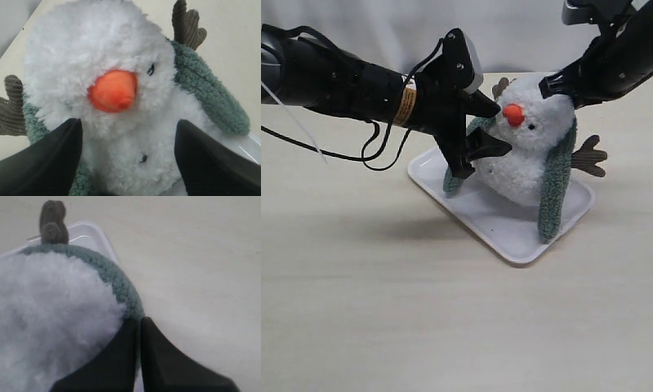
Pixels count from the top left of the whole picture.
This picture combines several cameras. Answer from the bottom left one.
> How far are the spot at (124, 376) and the spot at (66, 275) from each other in cm? Round it. Number only.
8
> How far does the spot at (11, 232) lie from the point of view of this shot in cm? Round it. Number only.
30
> I'm trying to figure out if the spot at (182, 231) or the spot at (66, 275) is closer to the camera. Which?
spot at (66, 275)
